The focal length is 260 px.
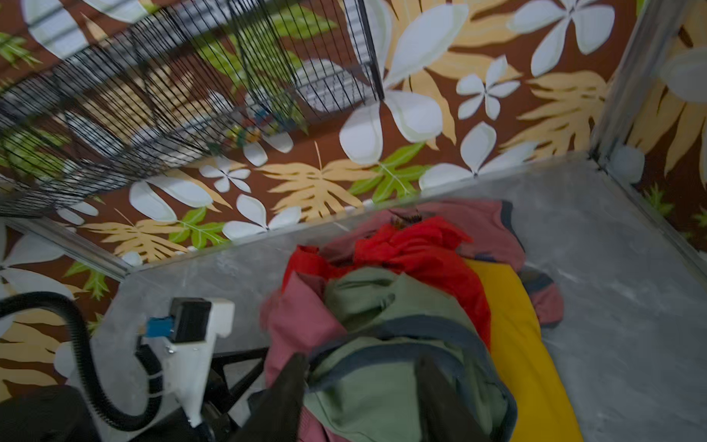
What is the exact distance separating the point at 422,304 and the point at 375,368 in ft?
0.223

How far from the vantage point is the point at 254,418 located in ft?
0.209

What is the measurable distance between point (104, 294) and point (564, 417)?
1019mm

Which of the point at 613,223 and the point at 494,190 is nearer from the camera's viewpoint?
the point at 613,223

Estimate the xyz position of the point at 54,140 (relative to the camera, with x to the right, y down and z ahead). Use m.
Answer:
(-0.528, -0.134, 0.460)

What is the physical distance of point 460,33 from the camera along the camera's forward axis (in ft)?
1.167

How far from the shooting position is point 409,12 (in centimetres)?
33.7

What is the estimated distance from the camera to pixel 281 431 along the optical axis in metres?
0.068

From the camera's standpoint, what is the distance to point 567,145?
0.493 meters

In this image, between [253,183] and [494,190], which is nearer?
[494,190]

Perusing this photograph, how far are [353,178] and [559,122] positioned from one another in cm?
38.9

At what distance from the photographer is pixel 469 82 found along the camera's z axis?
0.404 m

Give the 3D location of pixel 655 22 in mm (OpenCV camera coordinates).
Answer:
(404, -249, 335)

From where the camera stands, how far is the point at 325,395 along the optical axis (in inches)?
8.67

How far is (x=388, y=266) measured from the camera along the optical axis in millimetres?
339

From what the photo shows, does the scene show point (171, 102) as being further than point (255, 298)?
No

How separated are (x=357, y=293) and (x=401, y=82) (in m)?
0.311
